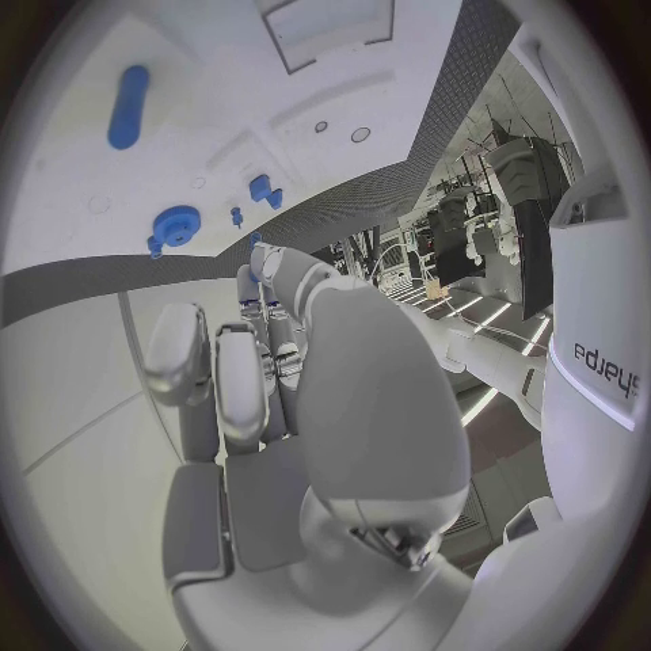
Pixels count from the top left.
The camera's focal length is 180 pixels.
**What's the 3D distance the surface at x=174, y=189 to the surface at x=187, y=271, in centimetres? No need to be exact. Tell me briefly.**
approx 26 centimetres

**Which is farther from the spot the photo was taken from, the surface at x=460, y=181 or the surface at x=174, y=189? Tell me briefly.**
the surface at x=460, y=181

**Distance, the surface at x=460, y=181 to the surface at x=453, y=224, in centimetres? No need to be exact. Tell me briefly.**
approx 41 centimetres

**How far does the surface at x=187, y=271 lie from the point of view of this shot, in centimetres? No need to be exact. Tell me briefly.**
About 34 centimetres.

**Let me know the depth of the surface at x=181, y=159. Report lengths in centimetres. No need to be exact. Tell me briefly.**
I'd say 10 centimetres.

